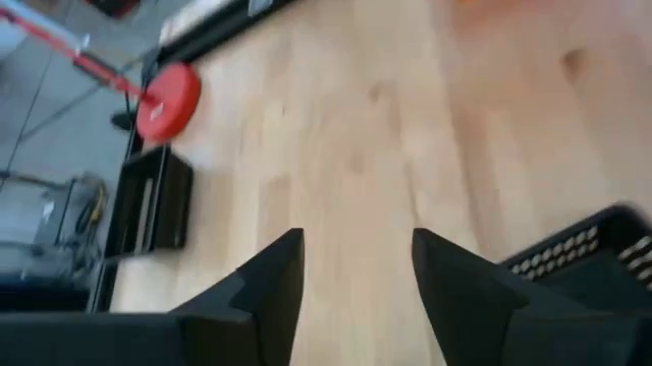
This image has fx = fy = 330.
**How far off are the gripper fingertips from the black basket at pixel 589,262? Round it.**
roughly 0.20m

